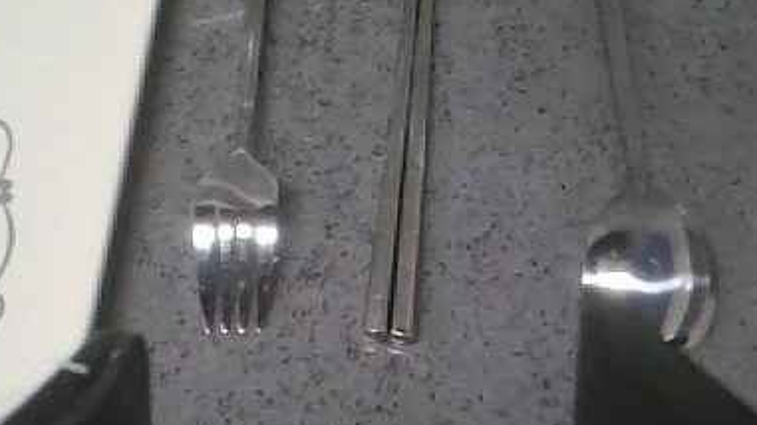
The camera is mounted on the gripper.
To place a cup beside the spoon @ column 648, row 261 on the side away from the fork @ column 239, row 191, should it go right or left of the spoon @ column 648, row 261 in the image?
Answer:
Right
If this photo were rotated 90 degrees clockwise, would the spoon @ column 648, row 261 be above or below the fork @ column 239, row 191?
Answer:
Below
